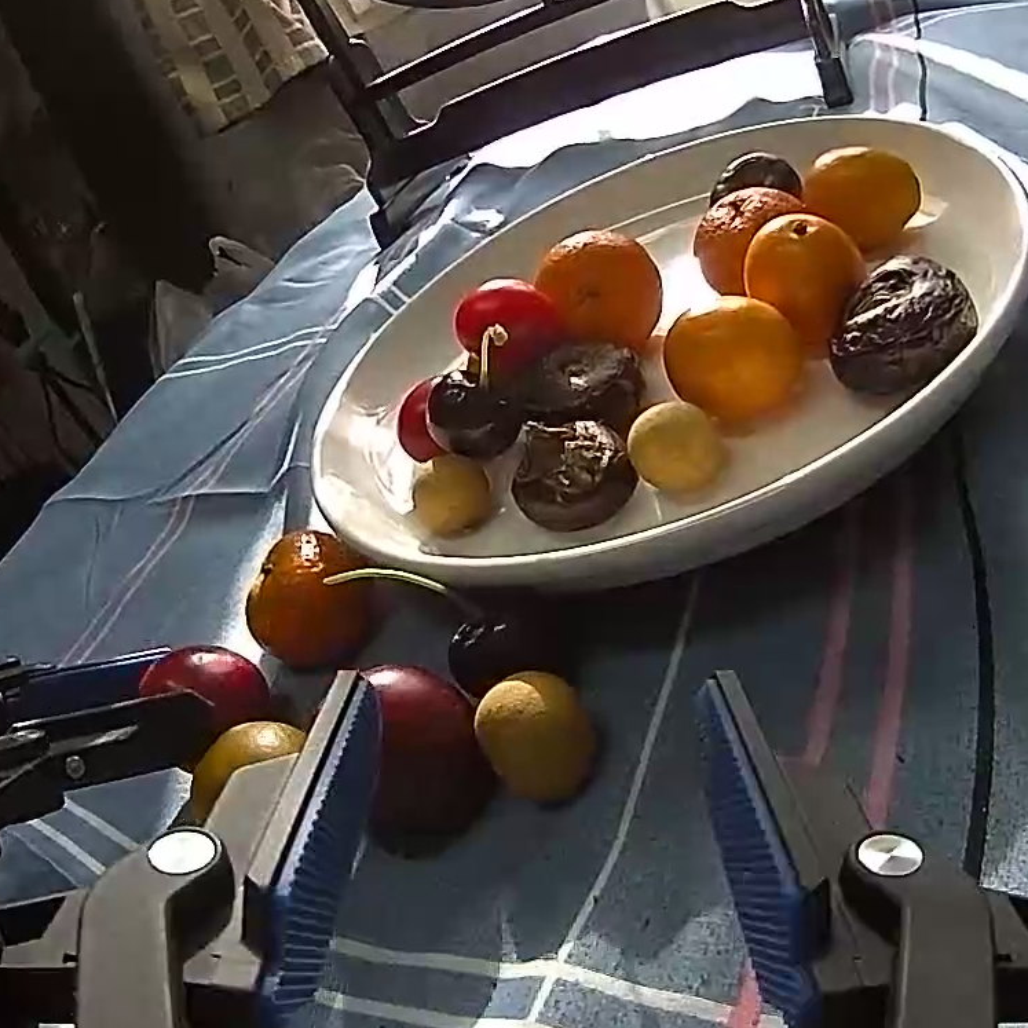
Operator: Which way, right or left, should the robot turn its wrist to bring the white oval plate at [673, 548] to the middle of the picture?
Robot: Right.
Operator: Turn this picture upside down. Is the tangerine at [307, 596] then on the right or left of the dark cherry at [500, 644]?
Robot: Right.
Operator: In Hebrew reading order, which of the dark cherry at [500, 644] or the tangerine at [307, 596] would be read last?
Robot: The tangerine.
